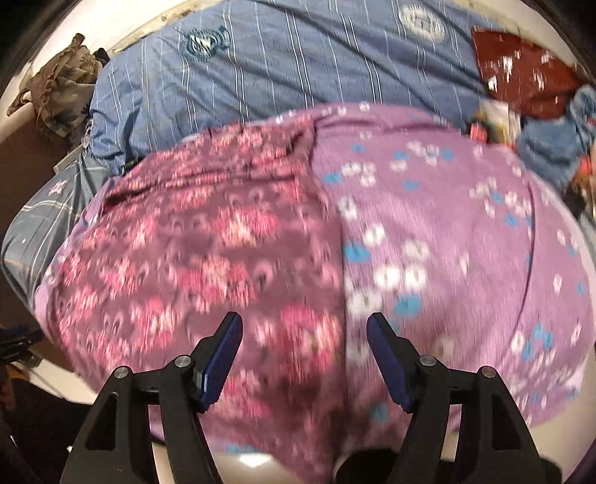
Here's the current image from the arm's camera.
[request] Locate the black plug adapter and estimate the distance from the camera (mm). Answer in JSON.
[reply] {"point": null, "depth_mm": null}
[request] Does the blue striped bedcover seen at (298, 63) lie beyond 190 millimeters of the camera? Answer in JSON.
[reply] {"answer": true}
